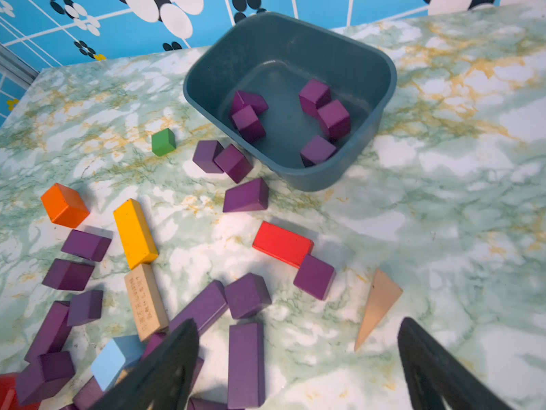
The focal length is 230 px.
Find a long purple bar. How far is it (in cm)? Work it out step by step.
Position in the image: (205, 309)
Opposite edges: (189, 302), (211, 325)
Apparent span = √((211 − 189)² + (325 − 302)²) = 32 px
True span ≈ 3.1 cm
Distance from the camera = focal length × true span / apparent span = 230 × 3.1 / 32 = 22.3 cm
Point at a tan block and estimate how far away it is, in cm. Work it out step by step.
Position in the image: (150, 316)
Opposite edges: (134, 268), (155, 332)
Apparent span = √((155 − 134)² + (332 − 268)²) = 67 px
True span ≈ 7.2 cm
Distance from the camera = focal length × true span / apparent span = 230 × 7.2 / 67 = 24.7 cm
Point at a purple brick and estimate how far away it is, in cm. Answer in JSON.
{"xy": [248, 295], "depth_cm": 21.0}
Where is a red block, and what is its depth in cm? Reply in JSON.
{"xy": [277, 242], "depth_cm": 23.9}
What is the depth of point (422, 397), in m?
0.08
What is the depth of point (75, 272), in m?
0.28
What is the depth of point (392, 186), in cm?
25.1
